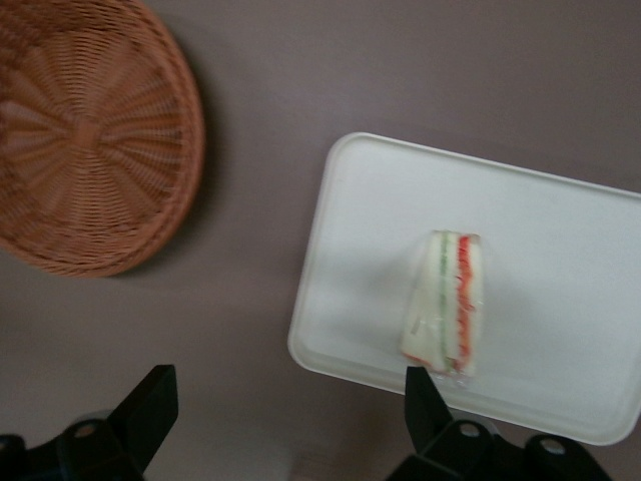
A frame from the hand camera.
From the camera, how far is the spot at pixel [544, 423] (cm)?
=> 42.7 centimeters.
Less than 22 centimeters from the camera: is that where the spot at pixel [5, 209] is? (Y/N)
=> N.
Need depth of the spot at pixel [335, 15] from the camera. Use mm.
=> 381 millimeters.
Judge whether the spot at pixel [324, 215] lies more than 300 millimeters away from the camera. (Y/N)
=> Y.
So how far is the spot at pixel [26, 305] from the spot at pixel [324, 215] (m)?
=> 0.388 meters.
